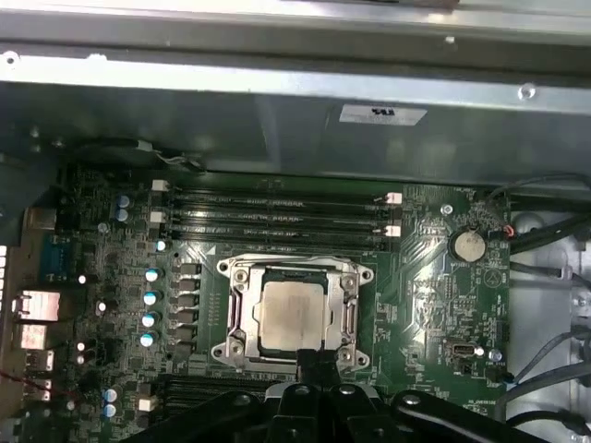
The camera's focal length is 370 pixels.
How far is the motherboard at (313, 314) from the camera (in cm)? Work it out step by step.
Physical size ~ 29.9 cm
Endpoints: (27, 301), (507, 323)
Size in the image = sqrt((507 - 27)**2 + (323 - 301)**2) = 481 px
Distance = focal length * physical size / size in the image = 370 * 29.9 / 481 = 23.0 cm
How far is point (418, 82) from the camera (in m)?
0.10
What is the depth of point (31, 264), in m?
0.22
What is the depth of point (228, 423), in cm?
10.1
